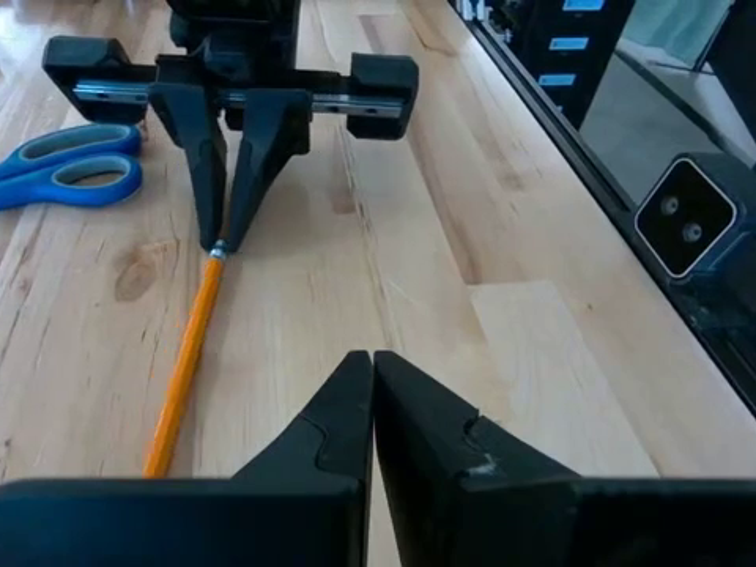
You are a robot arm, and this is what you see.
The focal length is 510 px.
Q1. In the camera's view, which direction should the gripper travel to reach the blue-handled scissors near column 73, row 155, left or right?
A1. left

Q2. If the picture were flipped upside down, would the blue-handled scissors near column 73, row 155 be above the pencil near column 178, row 388?
A2. no

Q3. If the gripper must move away from the pencil near column 178, row 388, should it shift right or left in this view?
A3. right

Q4. If this photo were rotated 180 degrees, which would then sit nearer the top edge, the blue-handled scissors near column 73, row 155 or the pencil near column 178, row 388?
A4. the pencil

Q5. From the camera's perspective, should a hand pushing the pencil near column 178, row 388 sideways toward the gripper start on its right or left side?
A5. left

